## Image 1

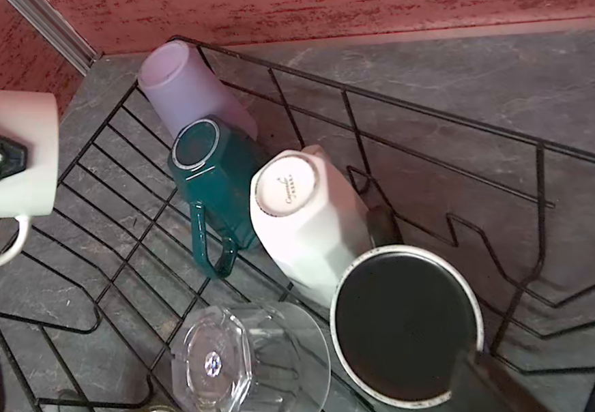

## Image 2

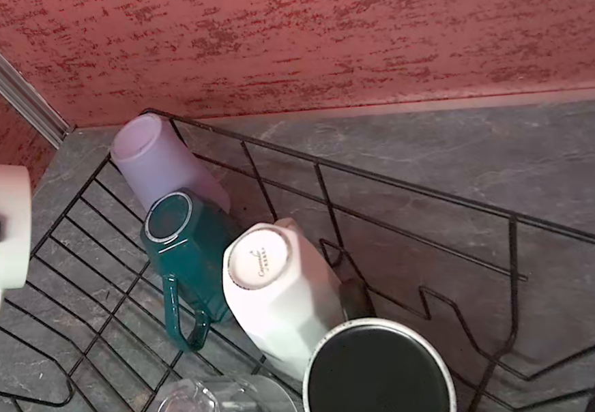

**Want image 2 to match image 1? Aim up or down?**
down

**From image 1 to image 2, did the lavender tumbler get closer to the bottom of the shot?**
yes

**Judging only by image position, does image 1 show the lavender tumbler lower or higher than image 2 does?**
higher

